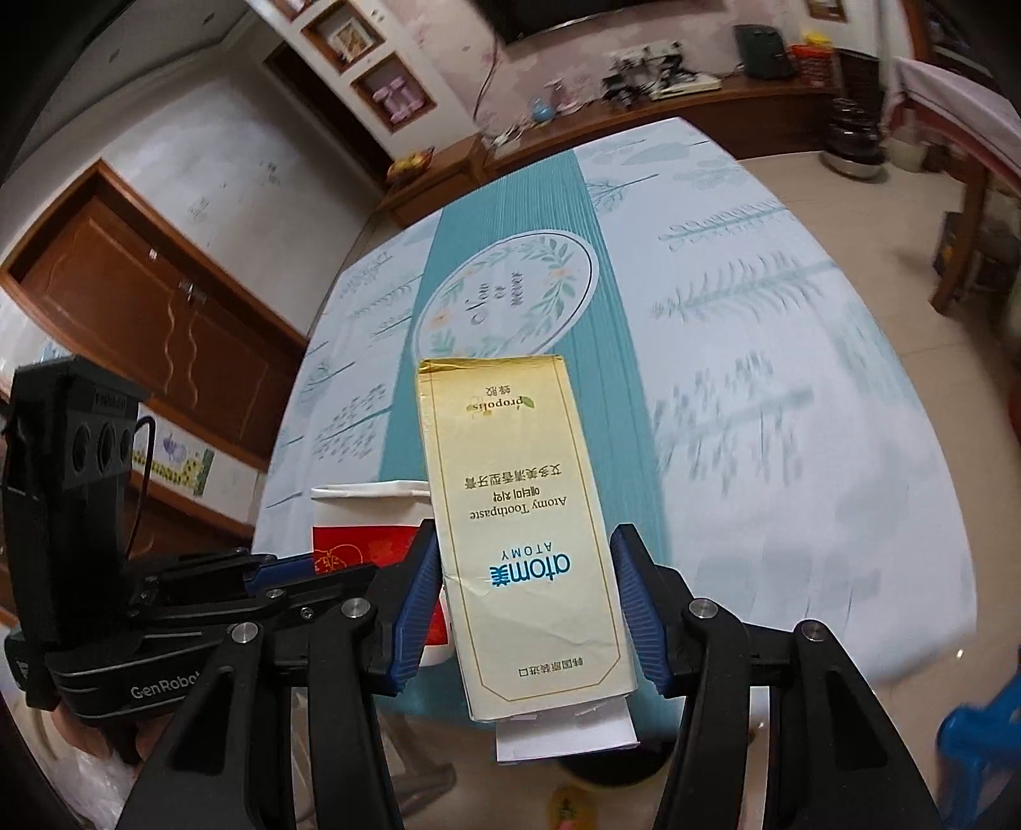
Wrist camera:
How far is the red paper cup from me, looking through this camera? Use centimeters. 15.1
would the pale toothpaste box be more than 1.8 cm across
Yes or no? Yes.
